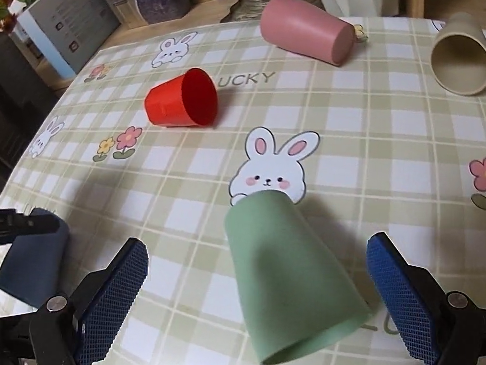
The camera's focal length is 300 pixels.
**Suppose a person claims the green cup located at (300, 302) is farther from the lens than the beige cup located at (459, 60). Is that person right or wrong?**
Wrong.

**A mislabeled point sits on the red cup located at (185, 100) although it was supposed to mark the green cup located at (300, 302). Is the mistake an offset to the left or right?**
Left.

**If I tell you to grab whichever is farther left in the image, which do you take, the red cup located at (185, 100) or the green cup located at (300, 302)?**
The red cup.

